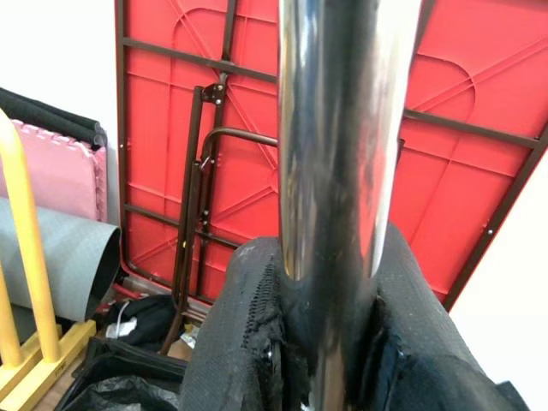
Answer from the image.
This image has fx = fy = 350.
Input: Camera distance of the spot at column 71, row 387?
Output: approx. 66.9 cm
Input: Give me the range from the camera to the spot at column 253, row 223.
Output: approx. 85.4 cm
Input: is the spot at column 474, row 163 further away than 36 cm from cam
Output: yes
Input: Estimate depth: the spot at column 232, row 283.
Output: approx. 6.9 cm
Input: Report the depth difference of the spot at column 430, row 217 with respect to the spot at column 459, row 387.
Output: approx. 66.8 cm
Input: What is the direct line distance between the spot at column 430, row 217 and the spot at column 468, row 247?
Output: approx. 10.1 cm
Input: Give me the depth of the spot at column 468, row 247.
Output: approx. 72.5 cm
